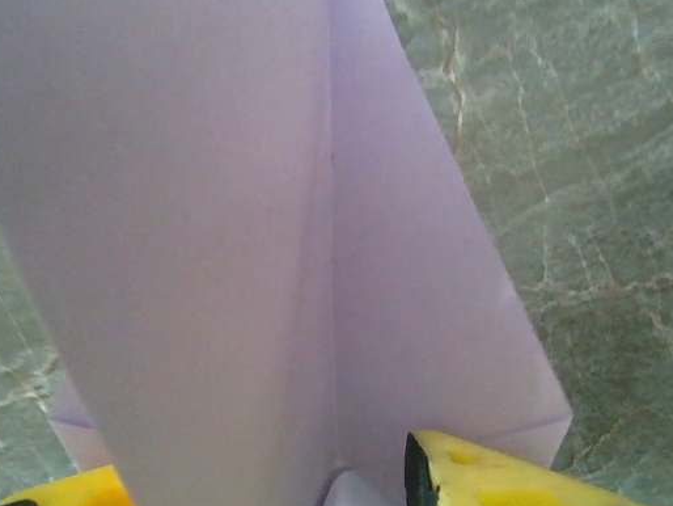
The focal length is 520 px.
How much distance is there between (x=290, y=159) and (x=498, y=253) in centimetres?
4.7

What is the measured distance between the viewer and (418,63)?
105 millimetres

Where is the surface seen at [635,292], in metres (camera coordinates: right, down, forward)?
(0.063, 0.009, 0.112)

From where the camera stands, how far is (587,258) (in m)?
0.11

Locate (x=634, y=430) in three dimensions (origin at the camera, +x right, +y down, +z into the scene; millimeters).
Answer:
(65, 39, 113)

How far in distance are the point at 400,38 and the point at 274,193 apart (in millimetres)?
40

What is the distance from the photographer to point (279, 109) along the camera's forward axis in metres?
0.10

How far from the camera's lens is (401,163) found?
0.345 ft

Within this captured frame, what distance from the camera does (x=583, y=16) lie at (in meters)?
0.11

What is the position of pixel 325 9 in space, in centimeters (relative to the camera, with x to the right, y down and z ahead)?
(-0.2, -4.7, 10.1)

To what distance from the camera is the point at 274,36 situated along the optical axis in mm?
98

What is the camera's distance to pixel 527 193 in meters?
0.11

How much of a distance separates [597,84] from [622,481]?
3.36 inches

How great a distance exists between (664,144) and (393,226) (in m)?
0.06

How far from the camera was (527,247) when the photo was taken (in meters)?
0.11

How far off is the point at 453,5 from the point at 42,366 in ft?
0.36

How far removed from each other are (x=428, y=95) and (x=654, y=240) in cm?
5.7

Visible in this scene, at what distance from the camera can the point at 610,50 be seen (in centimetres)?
10.8
